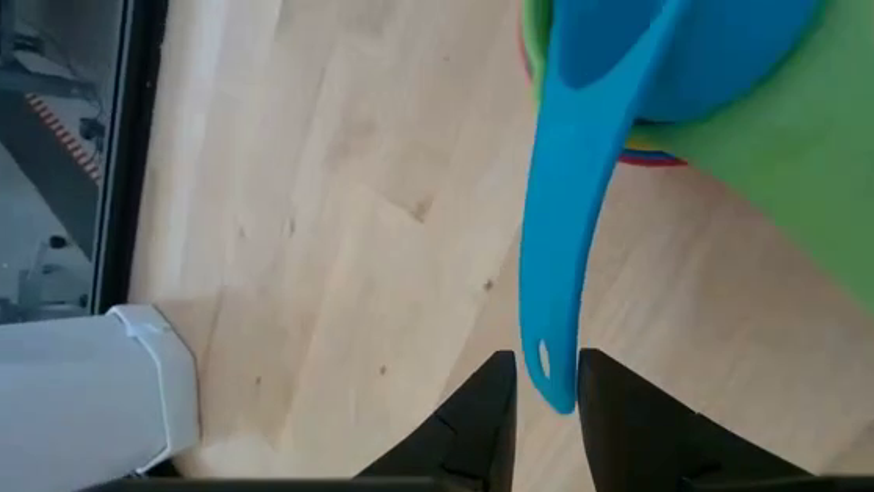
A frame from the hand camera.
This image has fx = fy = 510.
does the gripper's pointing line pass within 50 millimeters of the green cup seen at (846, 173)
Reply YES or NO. NO
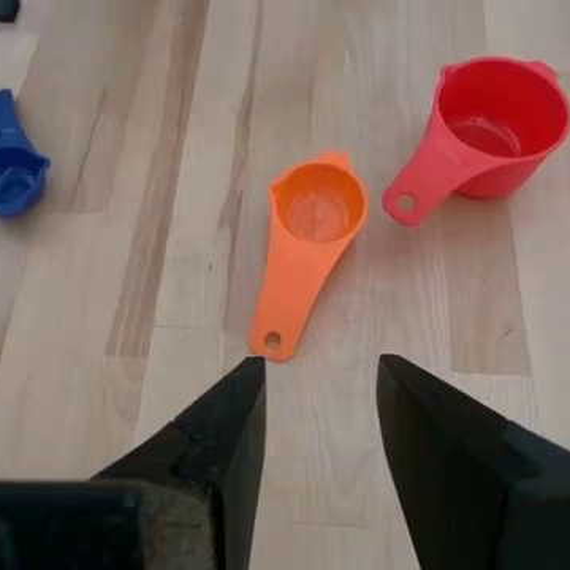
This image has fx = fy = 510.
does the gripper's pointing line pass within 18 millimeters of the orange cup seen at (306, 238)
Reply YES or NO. NO
